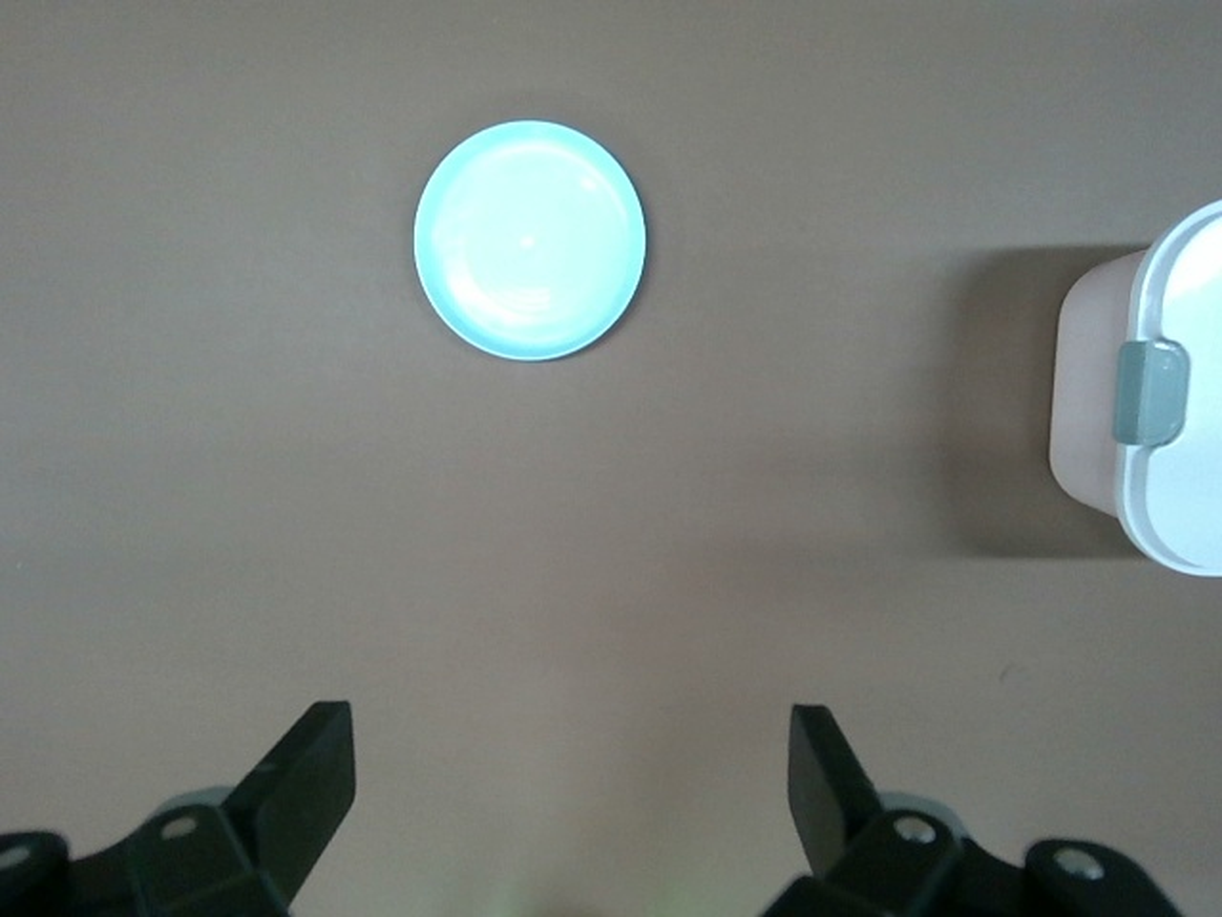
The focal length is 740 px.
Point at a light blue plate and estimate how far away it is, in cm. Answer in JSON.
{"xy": [527, 239], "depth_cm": 59.7}
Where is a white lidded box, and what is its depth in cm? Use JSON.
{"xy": [1177, 381], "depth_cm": 45.4}
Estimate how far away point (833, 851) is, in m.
0.119
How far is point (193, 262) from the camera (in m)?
0.614
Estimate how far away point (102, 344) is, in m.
0.626
